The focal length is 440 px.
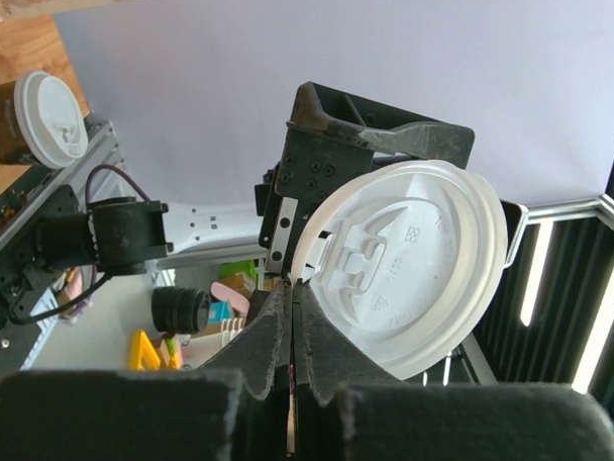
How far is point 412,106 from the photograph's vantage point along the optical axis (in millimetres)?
768

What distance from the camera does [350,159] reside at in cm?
24.3

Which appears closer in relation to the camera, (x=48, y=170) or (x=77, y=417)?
(x=77, y=417)

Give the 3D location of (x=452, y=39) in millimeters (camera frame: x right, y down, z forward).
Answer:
(237, -309, 713)

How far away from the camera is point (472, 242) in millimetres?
177

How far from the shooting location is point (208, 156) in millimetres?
797

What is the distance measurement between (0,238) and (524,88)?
0.809 meters

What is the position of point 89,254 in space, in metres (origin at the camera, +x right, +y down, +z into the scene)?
(-0.253, 0.028, 0.499)

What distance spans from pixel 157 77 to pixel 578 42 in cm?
69.9

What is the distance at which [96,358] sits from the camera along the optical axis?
60.4 cm

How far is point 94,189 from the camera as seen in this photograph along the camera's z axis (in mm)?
669

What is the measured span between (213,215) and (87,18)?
0.394 meters

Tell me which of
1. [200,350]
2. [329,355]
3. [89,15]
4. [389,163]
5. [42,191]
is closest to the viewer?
[329,355]

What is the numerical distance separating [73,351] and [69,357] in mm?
10

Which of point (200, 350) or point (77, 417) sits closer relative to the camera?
point (77, 417)

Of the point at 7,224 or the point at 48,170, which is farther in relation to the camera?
the point at 48,170

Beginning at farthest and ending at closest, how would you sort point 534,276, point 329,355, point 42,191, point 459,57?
point 534,276 > point 459,57 > point 42,191 > point 329,355

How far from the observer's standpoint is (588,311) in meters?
3.046

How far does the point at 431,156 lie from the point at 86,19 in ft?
2.155

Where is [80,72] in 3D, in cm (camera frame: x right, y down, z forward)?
(-37.2, -25.9, 70.3)

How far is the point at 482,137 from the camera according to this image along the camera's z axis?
2.654 feet

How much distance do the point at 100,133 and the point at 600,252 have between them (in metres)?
3.150

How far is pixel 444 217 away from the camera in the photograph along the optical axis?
17.1 centimetres
